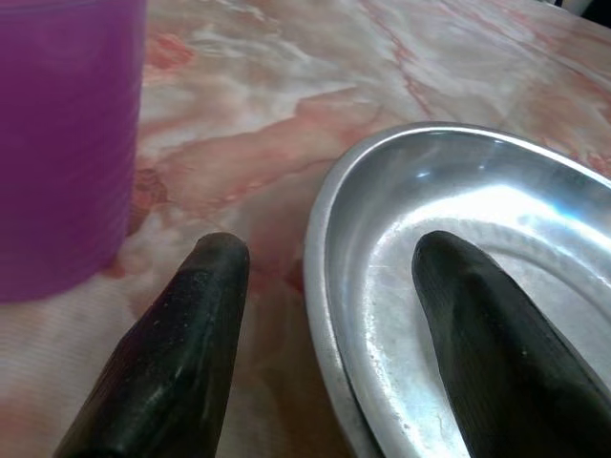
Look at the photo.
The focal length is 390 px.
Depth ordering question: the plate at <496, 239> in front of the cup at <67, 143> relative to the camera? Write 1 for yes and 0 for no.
0
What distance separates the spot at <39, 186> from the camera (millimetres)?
Approximately 78 millimetres.
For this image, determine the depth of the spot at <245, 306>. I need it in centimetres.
Approximately 12.6 centimetres.
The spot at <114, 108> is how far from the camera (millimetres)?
Approximately 80 millimetres.
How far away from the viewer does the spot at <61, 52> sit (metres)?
Approximately 0.062 metres.
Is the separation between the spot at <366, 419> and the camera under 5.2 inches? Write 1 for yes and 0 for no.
1
